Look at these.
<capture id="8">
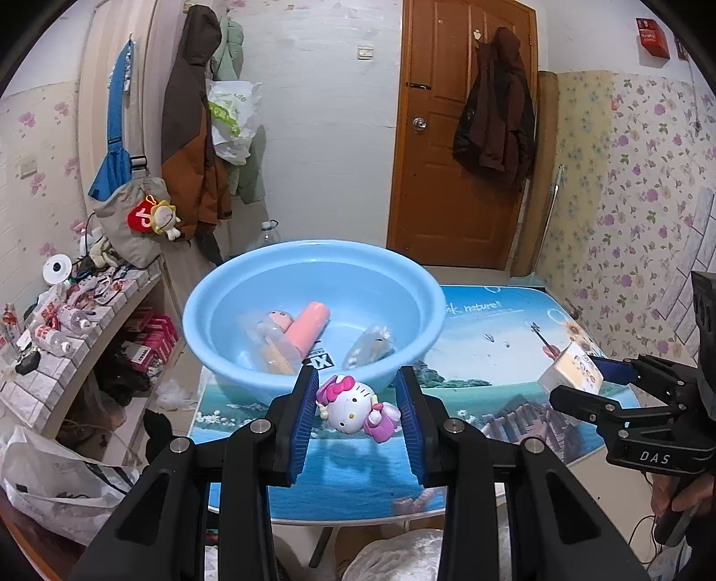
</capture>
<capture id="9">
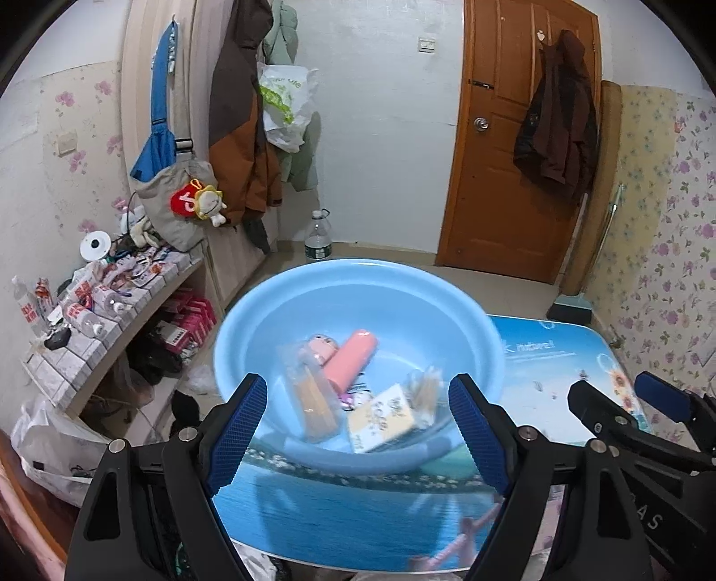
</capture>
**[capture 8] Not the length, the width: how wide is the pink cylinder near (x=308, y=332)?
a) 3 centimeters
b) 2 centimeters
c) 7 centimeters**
a)

